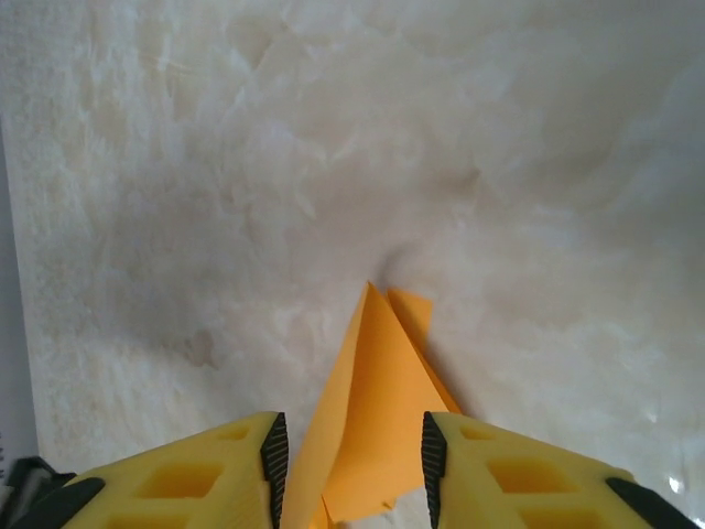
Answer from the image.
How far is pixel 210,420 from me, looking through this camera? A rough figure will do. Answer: 0.30 m.
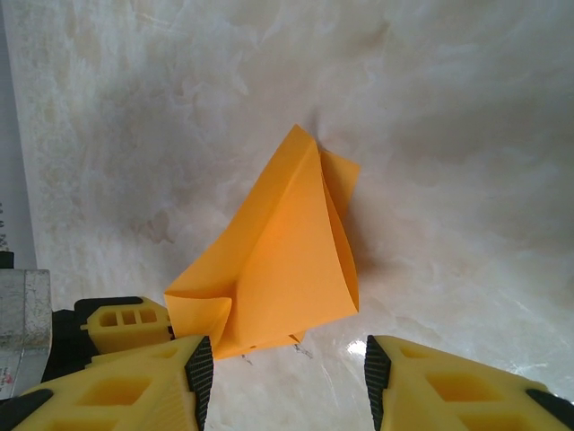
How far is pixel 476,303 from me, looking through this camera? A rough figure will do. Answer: 0.13 m.
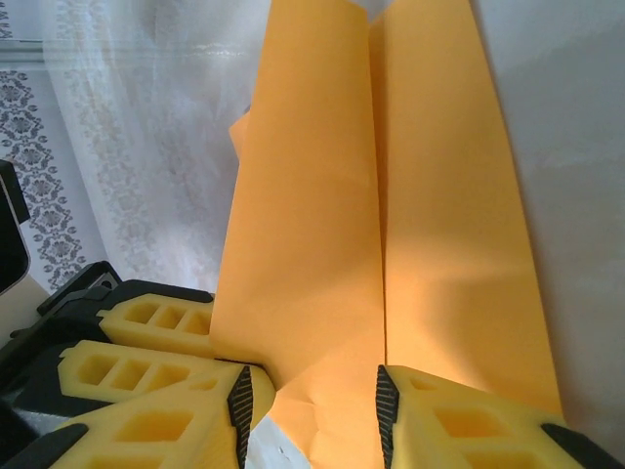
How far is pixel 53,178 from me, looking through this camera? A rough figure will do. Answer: 0.72 m.
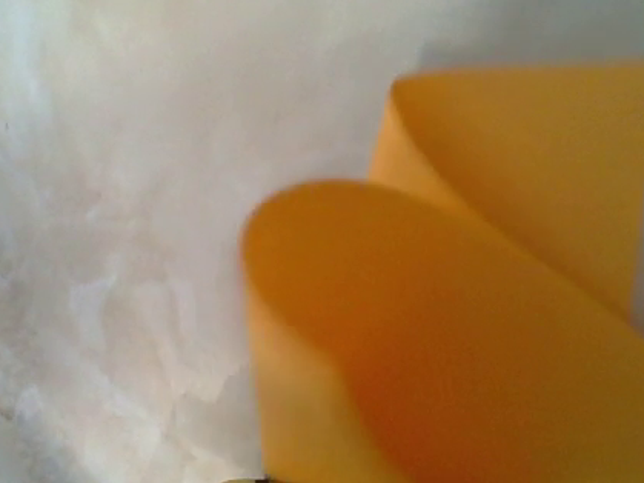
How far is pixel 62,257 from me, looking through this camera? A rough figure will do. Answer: 0.12 m.
